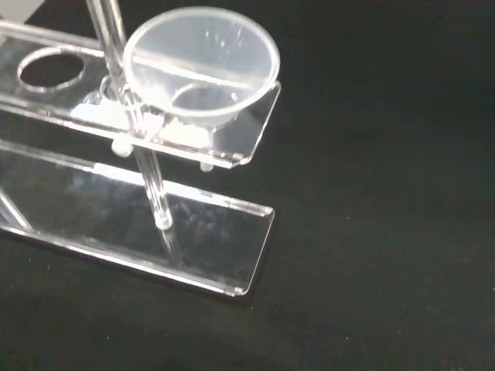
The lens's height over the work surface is 15.3 inches.
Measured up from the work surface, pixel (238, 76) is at 7.6 inches.
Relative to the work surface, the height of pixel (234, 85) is 7.4 inches.
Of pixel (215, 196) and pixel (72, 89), pixel (215, 196) is lower.
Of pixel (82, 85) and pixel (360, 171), pixel (82, 85) is higher.
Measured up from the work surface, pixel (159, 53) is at 8.0 inches.
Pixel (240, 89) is 7.4 inches above the work surface.
